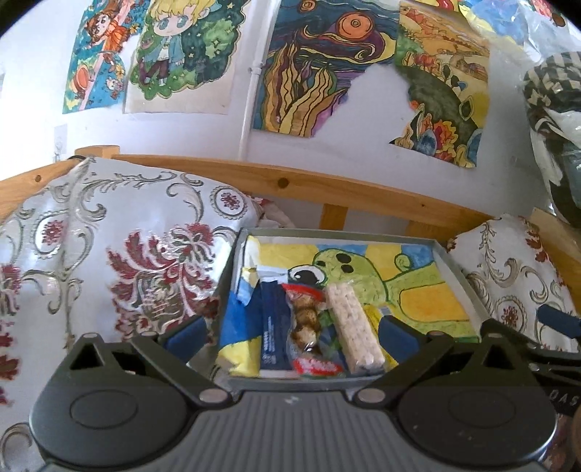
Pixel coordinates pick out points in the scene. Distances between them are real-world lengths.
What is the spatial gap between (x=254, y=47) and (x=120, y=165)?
347 millimetres

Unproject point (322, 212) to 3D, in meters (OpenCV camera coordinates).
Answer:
(0.056, -0.076, 0.511)

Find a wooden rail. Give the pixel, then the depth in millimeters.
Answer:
(326, 189), 486 millimeters

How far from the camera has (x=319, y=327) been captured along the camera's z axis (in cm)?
30.5

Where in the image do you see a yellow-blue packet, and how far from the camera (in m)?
[242, 334], 0.281 m

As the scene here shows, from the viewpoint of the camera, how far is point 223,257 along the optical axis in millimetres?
345

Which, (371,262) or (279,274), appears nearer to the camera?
(279,274)

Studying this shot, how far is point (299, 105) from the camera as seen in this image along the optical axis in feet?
1.58

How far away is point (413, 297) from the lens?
373 mm

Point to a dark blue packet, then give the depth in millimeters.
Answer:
(273,326), 295 millimeters

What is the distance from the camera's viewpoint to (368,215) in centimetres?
51.1

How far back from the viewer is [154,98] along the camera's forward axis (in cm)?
46.1

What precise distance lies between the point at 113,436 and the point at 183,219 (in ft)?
1.09

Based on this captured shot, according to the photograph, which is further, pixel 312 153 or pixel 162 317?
pixel 312 153

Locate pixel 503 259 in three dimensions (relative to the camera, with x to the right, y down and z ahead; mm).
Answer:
(377, 14, 374)

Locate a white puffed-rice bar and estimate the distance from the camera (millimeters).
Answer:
(354,326), 289 millimeters

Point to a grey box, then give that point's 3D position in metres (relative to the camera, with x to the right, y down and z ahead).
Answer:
(238, 250), at (-0.077, -0.003, 0.372)

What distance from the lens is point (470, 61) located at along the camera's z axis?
1.331 ft

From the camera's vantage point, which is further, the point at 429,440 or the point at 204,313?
the point at 204,313

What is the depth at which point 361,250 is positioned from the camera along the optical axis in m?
0.44

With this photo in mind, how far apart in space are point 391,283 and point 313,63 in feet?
1.45

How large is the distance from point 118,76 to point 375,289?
700mm
